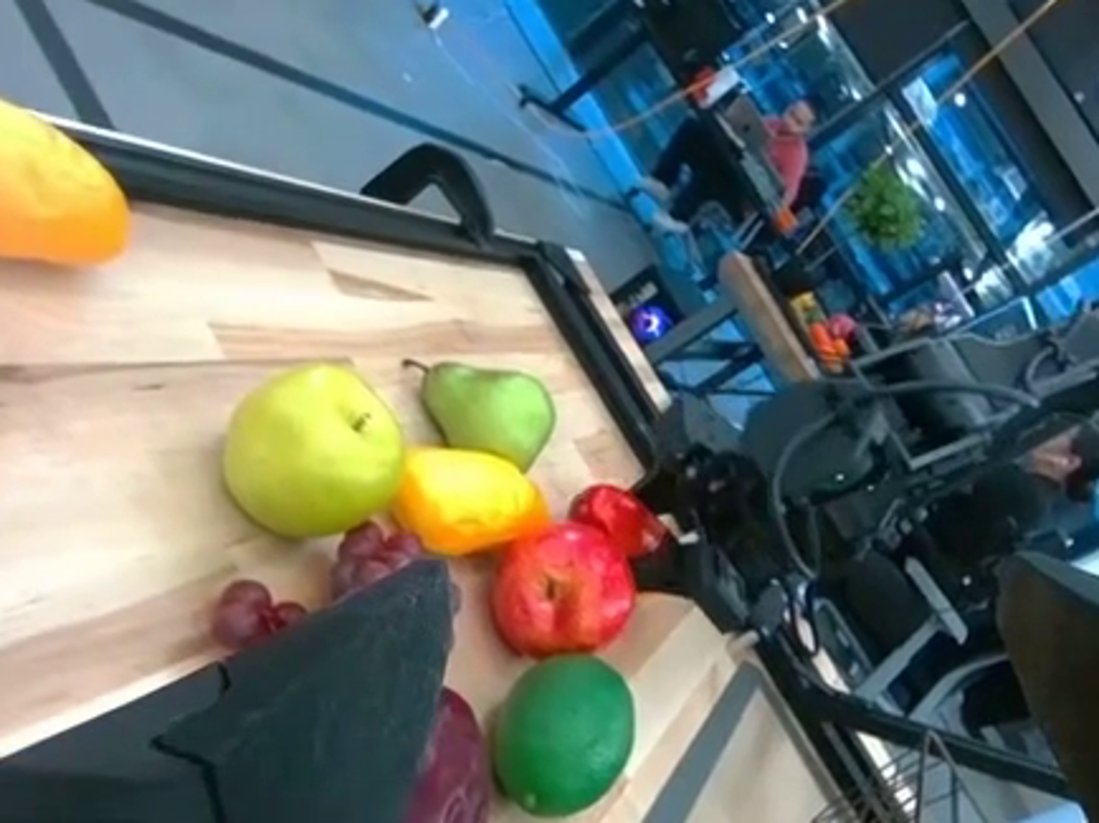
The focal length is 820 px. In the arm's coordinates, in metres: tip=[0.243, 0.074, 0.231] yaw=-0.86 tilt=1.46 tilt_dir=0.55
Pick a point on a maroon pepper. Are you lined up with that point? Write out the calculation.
Maroon pepper: pixel (606, 507)
Spot straight below the gripper: below the image
Offset right in the image: about 0.171 m
Offset up in the image: about 0.369 m
Image right, in the arm's axes = (cos(yaw), sin(yaw)) = (cos(-0.86), sin(-0.86)) = (0.652, -0.758)
Image up, in the arm's axes = (-sin(yaw), cos(yaw)) = (0.758, 0.652)
Move = offset right * image right + offset up * image up = 0.171 * (0.652, -0.758) + 0.369 * (0.758, 0.652) = (0.391, 0.111) m
Target = tip + move = (0.243, 0.074) + (0.391, 0.111) = (0.634, 0.185) m
Distance to move = sqrt(0.391^2 + 0.111^2) = 0.406 m
Lined up (within 0.02 m)? 0.406 >= 0.02, so no
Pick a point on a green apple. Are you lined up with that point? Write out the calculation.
Green apple: pixel (315, 431)
Spot straight below the gripper: below the image
Offset right in the image: about -0.010 m
Offset up in the image: about 0.223 m
Image right, in the arm's axes = (cos(yaw), sin(yaw)) = (cos(-0.86), sin(-0.86)) = (0.652, -0.758)
Image up, in the arm's axes = (-sin(yaw), cos(yaw)) = (0.758, 0.652)
Move = offset right * image right + offset up * image up = -0.010 * (0.652, -0.758) + 0.223 * (0.758, 0.652) = (0.163, 0.153) m
Target = tip + move = (0.243, 0.074) + (0.163, 0.153) = (0.406, 0.227) m
Distance to move = sqrt(0.163^2 + 0.153^2) = 0.224 m
Lined up (within 0.02 m)? 0.224 >= 0.02, so no
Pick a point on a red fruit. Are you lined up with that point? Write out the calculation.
Red fruit: pixel (560, 591)
Spot straight below the gripper: below the image
Offset right in the image: about 0.147 m
Offset up in the image: about 0.266 m
Image right, in the arm's axes = (cos(yaw), sin(yaw)) = (cos(-0.86), sin(-0.86)) = (0.652, -0.758)
Image up, in the arm's axes = (-sin(yaw), cos(yaw)) = (0.758, 0.652)
Move = offset right * image right + offset up * image up = 0.147 * (0.652, -0.758) + 0.266 * (0.758, 0.652) = (0.297, 0.062) m
Target = tip + move = (0.243, 0.074) + (0.297, 0.062) = (0.540, 0.136) m
Distance to move = sqrt(0.297^2 + 0.062^2) = 0.303 m
Lined up (within 0.02 m)? 0.303 >= 0.02, so no
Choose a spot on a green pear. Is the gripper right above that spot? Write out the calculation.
Green pear: pixel (487, 406)
Spot straight below the gripper: below the image
Offset right in the image: about 0.067 m
Offset up in the image: about 0.370 m
Image right, in the arm's axes = (cos(yaw), sin(yaw)) = (cos(-0.86), sin(-0.86)) = (0.652, -0.758)
Image up, in the arm's axes = (-sin(yaw), cos(yaw)) = (0.758, 0.652)
Move = offset right * image right + offset up * image up = 0.067 * (0.652, -0.758) + 0.370 * (0.758, 0.652) = (0.324, 0.190) m
Target = tip + move = (0.243, 0.074) + (0.324, 0.190) = (0.567, 0.264) m
Distance to move = sqrt(0.324^2 + 0.190^2) = 0.376 m
Lined up (within 0.02 m)? 0.376 >= 0.02, so no
